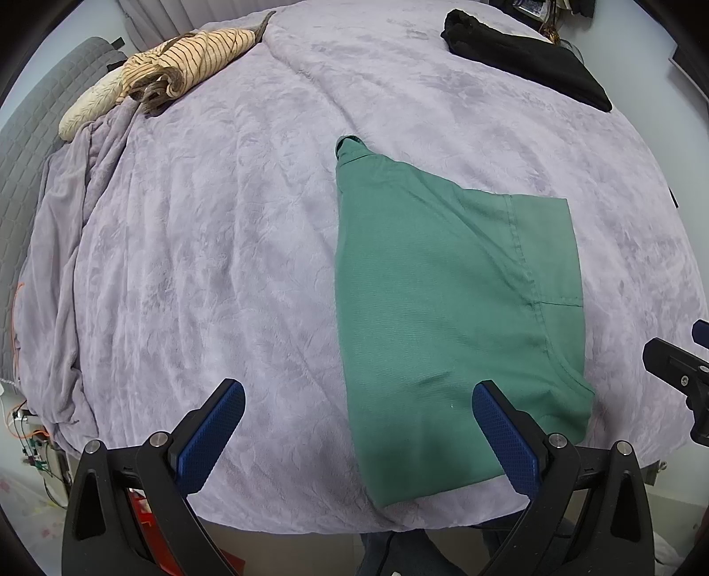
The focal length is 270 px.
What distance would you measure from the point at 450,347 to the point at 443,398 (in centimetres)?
4.4

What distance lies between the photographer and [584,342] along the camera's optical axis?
0.218m

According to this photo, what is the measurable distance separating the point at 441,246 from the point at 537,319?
0.390ft

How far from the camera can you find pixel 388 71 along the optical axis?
1.264ft

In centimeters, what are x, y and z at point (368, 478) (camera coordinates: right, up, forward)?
(1.0, -15.7, 20.9)

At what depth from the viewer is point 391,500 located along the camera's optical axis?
7.98 inches

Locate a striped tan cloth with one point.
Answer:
[194, 58]

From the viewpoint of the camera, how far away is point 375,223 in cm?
24.9

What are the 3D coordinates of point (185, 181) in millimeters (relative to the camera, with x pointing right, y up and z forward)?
(-294, 205, 367)

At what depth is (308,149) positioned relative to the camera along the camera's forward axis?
33.6 centimetres

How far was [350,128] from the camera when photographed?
13.32 inches

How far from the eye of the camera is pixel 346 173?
0.916 ft

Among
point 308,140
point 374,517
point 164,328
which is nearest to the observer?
point 374,517

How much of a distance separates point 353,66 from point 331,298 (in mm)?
487

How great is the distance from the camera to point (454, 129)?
0.325 metres

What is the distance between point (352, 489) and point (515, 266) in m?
0.271

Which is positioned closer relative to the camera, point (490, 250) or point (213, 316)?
point (490, 250)
